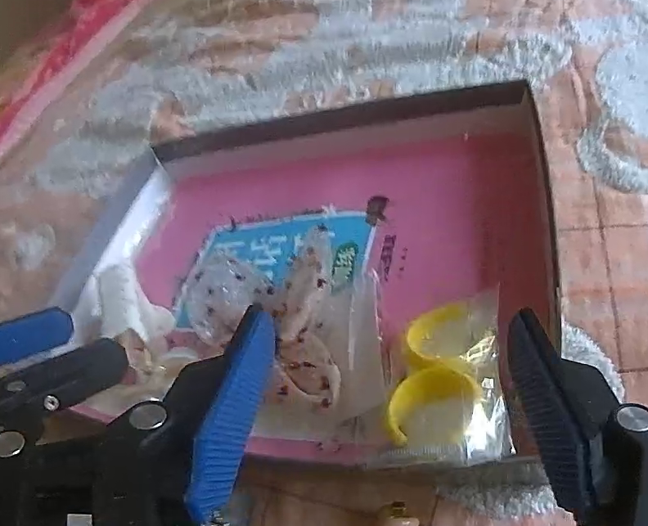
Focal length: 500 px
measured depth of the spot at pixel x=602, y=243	226 millimeters
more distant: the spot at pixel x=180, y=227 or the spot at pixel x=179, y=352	the spot at pixel x=180, y=227
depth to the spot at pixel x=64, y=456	78 millimeters
